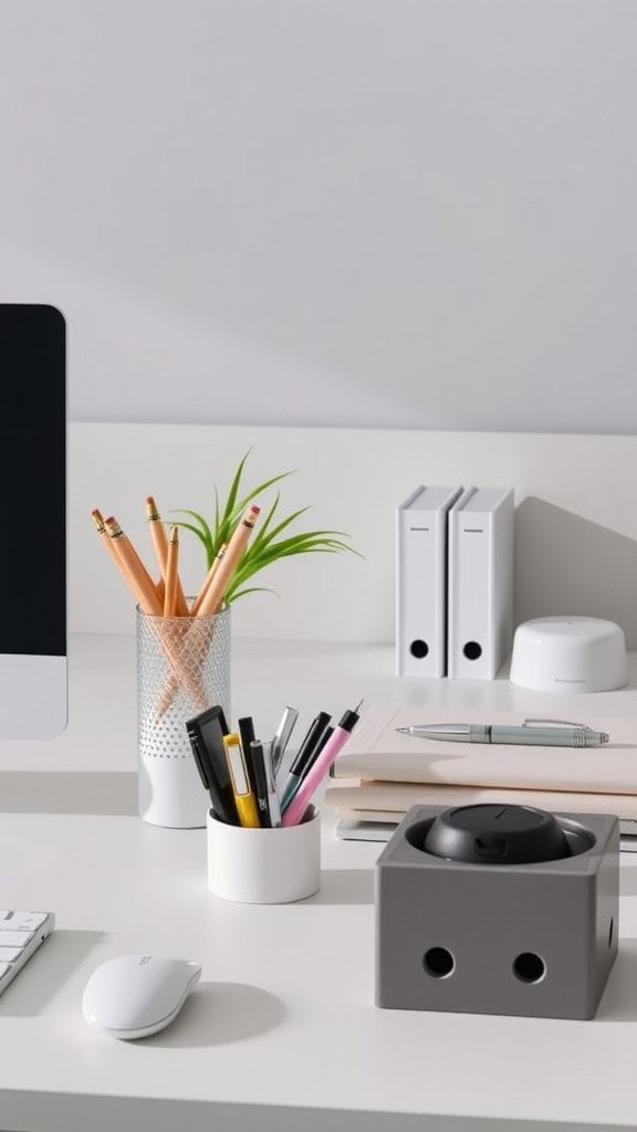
Along the camera's viewing axis, the white magazine file seen at [481, 582] is 6.9ft out.
By my estimate, the white patterned pencil cup seen at [171, 703] is 5.5ft from the camera.
From the camera's viewpoint, the closer of the gray cube organizer and the pen on desk seen at [511, 733] is the gray cube organizer.
Of the pink pen seen at [320, 767] and the spot at pixel [144, 387], the one nearer the lens is the pink pen seen at [320, 767].
